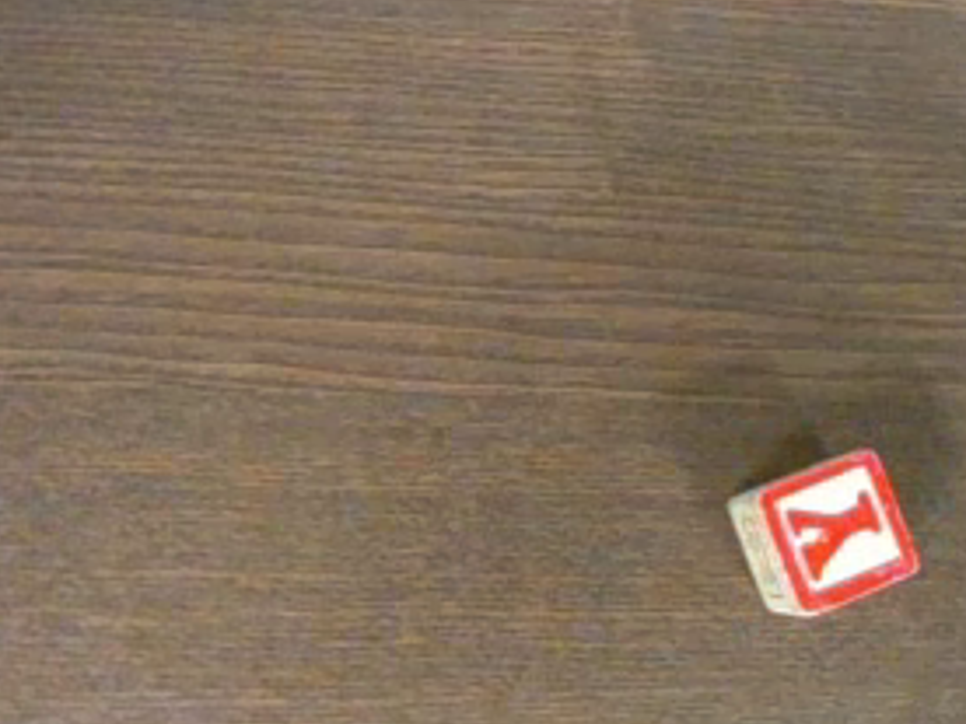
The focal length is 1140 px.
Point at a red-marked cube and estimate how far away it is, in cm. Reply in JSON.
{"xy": [817, 522], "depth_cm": 25.2}
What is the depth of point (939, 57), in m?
0.299
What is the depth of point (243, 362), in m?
0.273
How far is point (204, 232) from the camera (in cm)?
27.4
